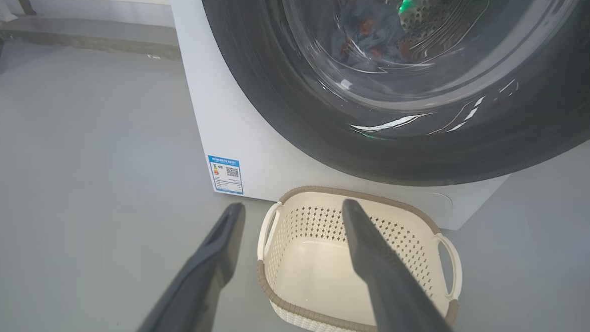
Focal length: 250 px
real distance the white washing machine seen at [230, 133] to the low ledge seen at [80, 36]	114.8 cm
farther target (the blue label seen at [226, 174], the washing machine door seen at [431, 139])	the blue label
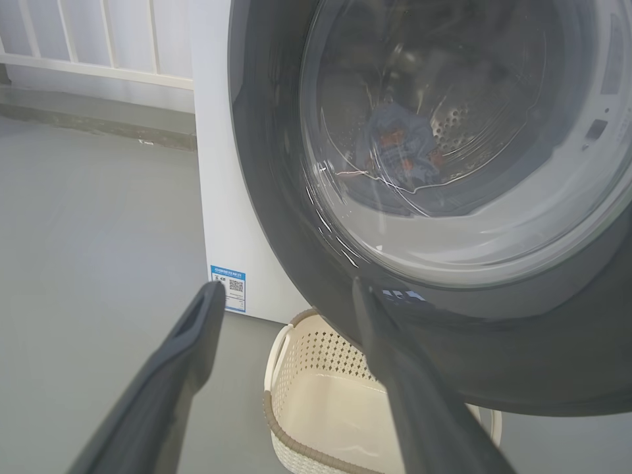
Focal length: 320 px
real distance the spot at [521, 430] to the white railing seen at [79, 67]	160.2 cm
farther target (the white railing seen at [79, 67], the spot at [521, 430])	the white railing seen at [79, 67]
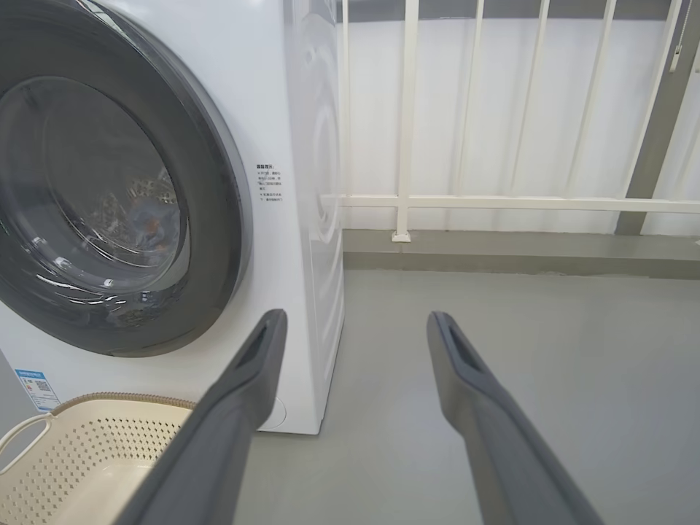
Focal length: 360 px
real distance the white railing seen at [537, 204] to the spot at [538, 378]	63.4 cm
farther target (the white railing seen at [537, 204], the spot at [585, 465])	the white railing seen at [537, 204]
